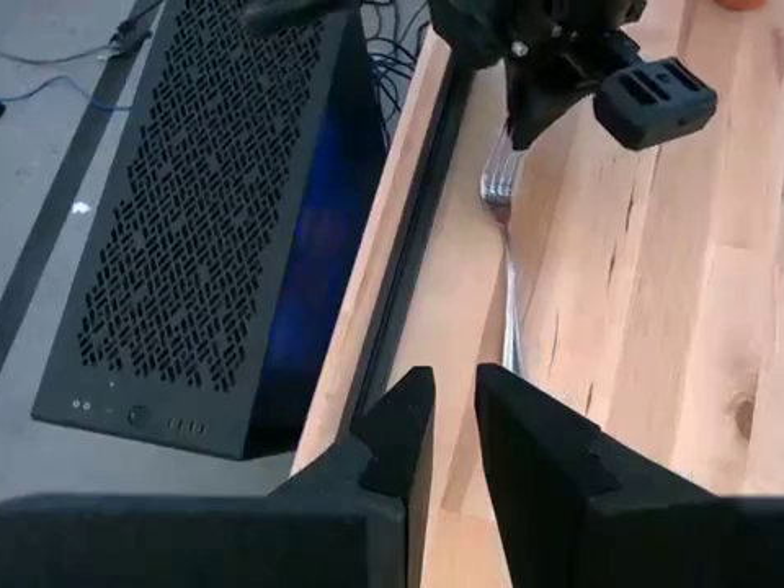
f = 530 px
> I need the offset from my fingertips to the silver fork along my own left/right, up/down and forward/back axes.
right 5.4 centimetres, up 1.8 centimetres and forward 28.8 centimetres
